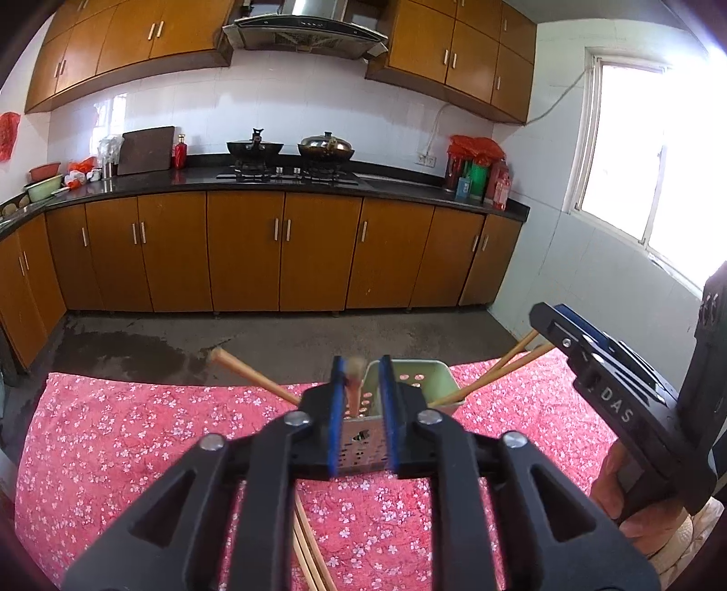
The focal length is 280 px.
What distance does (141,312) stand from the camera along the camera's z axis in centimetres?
132.9

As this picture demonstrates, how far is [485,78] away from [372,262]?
1.47m

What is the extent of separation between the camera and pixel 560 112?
1.19 metres

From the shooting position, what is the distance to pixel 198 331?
133.7 cm

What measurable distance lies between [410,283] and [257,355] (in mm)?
984

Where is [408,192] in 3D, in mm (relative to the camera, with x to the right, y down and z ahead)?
(263, -595, 1496)

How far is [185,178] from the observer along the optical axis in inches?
44.82

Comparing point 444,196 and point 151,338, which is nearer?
point 151,338

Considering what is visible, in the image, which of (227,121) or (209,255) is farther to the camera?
(227,121)

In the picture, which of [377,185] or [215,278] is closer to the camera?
[215,278]

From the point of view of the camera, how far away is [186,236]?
45.54 inches

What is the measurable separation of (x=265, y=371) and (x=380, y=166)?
4.968ft

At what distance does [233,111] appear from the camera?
1.34 m

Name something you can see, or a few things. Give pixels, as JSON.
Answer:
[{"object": "chopstick", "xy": [353, 387]}]

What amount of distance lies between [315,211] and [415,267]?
0.68m

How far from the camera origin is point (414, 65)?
1.17 m

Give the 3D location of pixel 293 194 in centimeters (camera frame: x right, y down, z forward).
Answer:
(-32.3, -48.2, 122.8)

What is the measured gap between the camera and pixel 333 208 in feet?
4.34
